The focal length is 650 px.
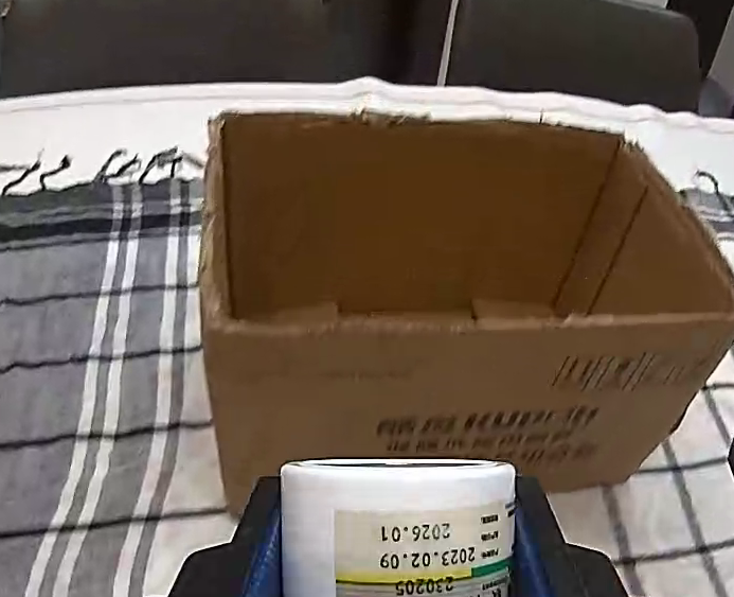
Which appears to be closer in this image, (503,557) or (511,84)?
(503,557)

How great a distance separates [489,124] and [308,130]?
3.77 inches

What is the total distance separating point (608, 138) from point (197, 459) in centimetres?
29.0

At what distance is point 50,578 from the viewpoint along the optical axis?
0.277 meters

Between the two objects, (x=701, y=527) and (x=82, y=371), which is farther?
(x=82, y=371)

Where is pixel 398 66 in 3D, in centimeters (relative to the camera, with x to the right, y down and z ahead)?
(8.1, -62.2, 166.9)

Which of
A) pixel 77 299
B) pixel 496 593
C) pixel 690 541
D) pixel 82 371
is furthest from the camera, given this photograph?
pixel 77 299

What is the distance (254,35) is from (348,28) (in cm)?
111.5

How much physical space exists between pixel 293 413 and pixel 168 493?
0.396 feet

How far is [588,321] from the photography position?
0.232 meters

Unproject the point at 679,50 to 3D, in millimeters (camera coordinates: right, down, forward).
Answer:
(422, -345, 774)

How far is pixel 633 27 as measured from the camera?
756mm

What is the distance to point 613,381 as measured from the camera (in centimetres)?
26.1

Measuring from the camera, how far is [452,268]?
0.403m

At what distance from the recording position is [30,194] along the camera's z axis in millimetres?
494

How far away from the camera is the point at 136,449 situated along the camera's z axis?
339mm

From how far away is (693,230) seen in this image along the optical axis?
29.2 cm

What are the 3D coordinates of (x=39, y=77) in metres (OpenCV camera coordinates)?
(-0.361, -0.245, 0.625)

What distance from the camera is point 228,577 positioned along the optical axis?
89mm

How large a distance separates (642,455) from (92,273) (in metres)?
0.376

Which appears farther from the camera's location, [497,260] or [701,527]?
[497,260]

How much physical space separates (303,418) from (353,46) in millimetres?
1642

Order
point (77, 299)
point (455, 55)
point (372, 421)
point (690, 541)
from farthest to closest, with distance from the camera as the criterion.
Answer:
point (455, 55) → point (77, 299) → point (690, 541) → point (372, 421)
